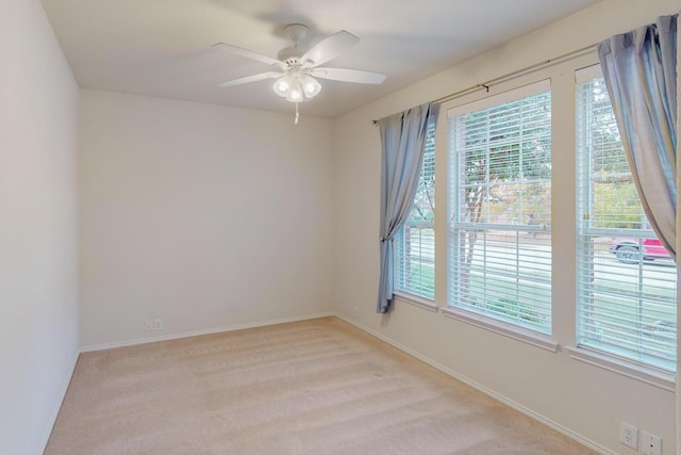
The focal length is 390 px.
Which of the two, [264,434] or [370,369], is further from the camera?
[370,369]

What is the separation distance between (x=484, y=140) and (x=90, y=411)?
352 cm

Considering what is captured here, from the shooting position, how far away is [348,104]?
14.8ft

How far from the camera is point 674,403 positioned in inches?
77.0

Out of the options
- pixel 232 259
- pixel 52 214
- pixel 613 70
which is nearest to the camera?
pixel 613 70

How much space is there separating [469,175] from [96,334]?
3931mm

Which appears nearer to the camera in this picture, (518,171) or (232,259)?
(518,171)

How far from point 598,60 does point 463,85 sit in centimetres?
109

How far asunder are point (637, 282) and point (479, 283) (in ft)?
3.76

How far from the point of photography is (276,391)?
3037mm

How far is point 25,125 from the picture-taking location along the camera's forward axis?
6.65 ft

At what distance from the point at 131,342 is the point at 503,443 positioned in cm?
363

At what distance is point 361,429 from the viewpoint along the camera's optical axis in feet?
8.21

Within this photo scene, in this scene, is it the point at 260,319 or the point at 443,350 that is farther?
the point at 260,319

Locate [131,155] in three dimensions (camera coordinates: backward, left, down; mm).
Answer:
(-4062, 2192, -758)

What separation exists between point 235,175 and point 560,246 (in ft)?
11.4

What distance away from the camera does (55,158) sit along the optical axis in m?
2.77

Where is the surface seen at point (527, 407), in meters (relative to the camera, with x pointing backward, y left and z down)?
(-2.69, -1.29, 1.25)

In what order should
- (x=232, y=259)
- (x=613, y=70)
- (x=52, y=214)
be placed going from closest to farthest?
(x=613, y=70)
(x=52, y=214)
(x=232, y=259)

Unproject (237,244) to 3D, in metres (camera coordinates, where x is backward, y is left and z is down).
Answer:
(-4.63, 1.23, 0.20)

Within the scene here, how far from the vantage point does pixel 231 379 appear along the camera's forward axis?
3.24 metres

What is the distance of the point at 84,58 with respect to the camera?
10.2ft

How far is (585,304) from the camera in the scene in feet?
7.92
